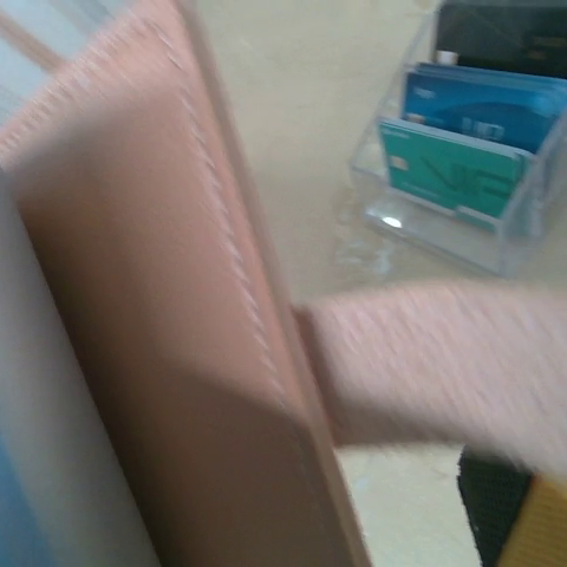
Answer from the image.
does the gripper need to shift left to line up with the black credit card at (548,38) No.
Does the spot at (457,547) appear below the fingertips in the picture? Yes.
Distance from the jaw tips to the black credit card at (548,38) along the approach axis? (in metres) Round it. 0.18 m.
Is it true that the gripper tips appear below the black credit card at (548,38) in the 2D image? Yes.
